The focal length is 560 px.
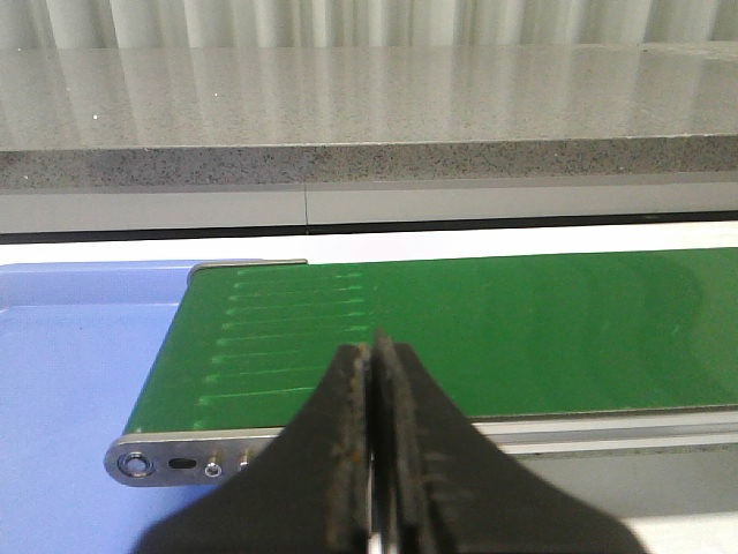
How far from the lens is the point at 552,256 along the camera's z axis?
393mm

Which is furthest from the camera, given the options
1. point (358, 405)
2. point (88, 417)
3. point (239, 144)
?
point (239, 144)

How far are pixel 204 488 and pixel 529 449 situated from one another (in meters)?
0.175

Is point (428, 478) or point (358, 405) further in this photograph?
point (358, 405)

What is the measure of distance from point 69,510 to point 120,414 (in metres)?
0.067

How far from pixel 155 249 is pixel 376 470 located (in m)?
0.510

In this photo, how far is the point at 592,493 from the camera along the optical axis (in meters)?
0.300

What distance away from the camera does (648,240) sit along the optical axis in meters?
0.542

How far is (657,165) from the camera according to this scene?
0.574 meters

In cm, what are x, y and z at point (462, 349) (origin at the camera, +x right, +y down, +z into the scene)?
(5.0, 5.3, 30.7)

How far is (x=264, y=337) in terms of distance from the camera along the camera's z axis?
322 millimetres

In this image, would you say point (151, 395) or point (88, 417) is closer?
point (151, 395)

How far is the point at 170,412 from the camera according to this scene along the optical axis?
0.887 ft

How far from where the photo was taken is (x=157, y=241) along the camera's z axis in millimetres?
580

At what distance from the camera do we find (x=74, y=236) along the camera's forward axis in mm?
585

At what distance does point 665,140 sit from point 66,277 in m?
0.559

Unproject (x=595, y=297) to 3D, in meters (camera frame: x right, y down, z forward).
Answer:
(0.138, 0.028, 0.349)

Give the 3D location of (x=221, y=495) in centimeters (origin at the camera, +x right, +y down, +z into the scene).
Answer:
(-1.6, 2.7, 6.3)

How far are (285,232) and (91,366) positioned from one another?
243 mm

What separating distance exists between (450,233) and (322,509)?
52.4cm

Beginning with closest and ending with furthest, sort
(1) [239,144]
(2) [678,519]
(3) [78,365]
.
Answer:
(2) [678,519] → (3) [78,365] → (1) [239,144]

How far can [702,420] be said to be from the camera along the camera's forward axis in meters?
0.270

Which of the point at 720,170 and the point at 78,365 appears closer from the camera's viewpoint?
the point at 78,365
